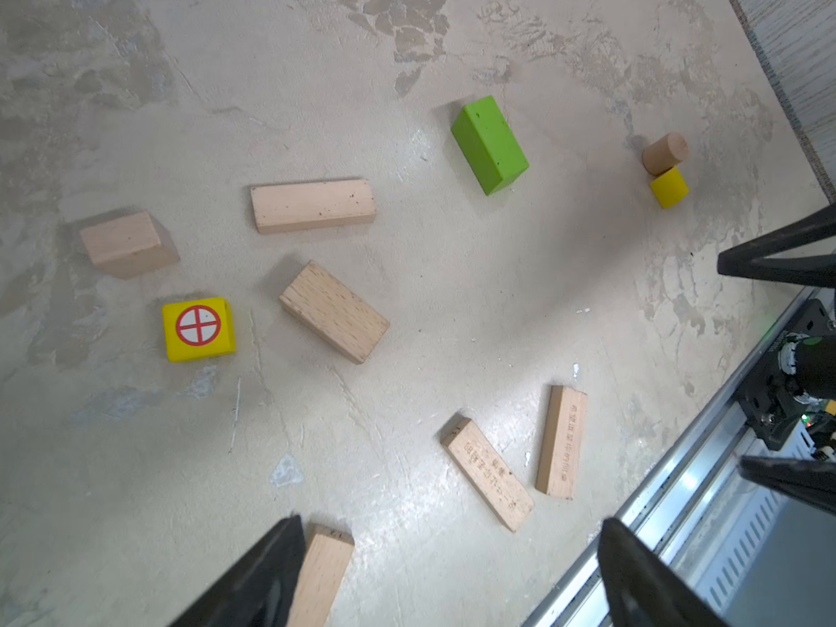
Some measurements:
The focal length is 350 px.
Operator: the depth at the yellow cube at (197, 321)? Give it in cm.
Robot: 19.2 centimetres
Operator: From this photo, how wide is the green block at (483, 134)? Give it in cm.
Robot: 4.0 centimetres
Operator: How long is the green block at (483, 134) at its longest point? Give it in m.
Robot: 0.064 metres
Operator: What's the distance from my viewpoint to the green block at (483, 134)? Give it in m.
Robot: 0.269 metres
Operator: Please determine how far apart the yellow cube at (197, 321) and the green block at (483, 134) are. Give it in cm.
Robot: 22.2 centimetres
